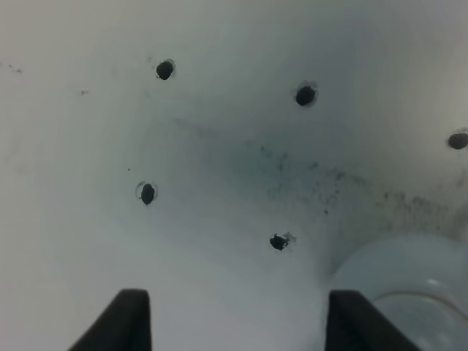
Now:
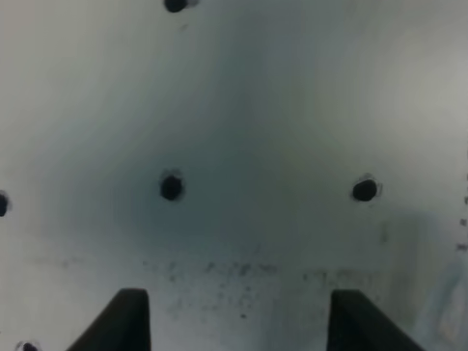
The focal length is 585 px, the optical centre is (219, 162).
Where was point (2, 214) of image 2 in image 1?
[165, 78]
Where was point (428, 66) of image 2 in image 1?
out of view
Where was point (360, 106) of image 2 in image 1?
out of view
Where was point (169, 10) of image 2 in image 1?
out of view
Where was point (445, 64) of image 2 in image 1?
out of view
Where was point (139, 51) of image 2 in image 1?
out of view
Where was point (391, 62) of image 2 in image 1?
out of view
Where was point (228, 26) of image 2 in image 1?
out of view
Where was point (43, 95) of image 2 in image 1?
out of view
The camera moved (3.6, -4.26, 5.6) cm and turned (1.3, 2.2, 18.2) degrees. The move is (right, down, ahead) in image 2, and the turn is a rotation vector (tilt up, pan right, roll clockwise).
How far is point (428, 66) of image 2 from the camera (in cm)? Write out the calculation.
In image 1: out of view, so can't triangulate
Depth by eye ~ 18.2 cm
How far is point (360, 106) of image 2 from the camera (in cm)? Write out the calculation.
In image 1: out of view, so can't triangulate
Depth by eye ~ 19.0 cm
